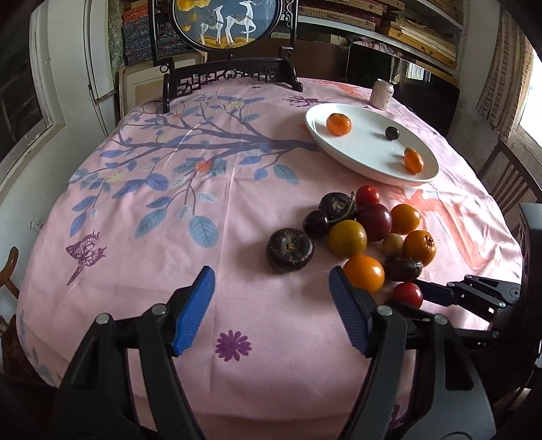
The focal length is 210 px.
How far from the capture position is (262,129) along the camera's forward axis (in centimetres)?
33.8

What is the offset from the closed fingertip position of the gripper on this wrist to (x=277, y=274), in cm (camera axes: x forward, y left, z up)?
(4.6, -0.6, -1.7)

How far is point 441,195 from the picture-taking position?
0.871 ft

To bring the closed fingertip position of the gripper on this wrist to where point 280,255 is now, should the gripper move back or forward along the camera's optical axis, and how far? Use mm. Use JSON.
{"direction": "forward", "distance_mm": 38}

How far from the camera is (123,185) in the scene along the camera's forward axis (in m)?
0.24

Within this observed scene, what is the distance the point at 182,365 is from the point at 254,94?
1.768ft

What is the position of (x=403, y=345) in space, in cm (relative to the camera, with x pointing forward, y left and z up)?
(5.0, -4.6, -4.6)

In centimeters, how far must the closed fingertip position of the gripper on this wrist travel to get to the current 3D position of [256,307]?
4.8

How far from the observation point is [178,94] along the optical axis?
0.46 m

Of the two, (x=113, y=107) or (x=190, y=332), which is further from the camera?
(x=113, y=107)

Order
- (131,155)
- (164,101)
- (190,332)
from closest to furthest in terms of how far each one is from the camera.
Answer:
(190,332)
(131,155)
(164,101)

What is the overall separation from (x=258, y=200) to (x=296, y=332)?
143 mm

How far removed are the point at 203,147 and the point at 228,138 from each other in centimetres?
4.5

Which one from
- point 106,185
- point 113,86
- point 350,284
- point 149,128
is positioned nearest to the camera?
point 350,284

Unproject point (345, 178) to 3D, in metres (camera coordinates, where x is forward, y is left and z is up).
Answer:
(0.268, -0.101, 0.049)

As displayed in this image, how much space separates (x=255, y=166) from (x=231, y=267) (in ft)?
0.48

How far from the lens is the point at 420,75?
157.5 cm

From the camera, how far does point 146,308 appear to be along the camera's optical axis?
142 millimetres

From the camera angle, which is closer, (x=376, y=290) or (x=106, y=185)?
(x=376, y=290)

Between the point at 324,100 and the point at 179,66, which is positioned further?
the point at 179,66

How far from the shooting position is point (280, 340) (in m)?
0.14

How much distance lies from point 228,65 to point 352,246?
1.798ft

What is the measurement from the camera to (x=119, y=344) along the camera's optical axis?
5.8cm

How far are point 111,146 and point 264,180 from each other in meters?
0.32

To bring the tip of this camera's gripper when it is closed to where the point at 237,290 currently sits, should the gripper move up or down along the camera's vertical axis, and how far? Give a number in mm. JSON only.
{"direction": "down", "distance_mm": 29}

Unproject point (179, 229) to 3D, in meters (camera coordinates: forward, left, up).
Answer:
(0.198, 0.093, -0.015)

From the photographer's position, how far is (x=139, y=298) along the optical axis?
0.481ft
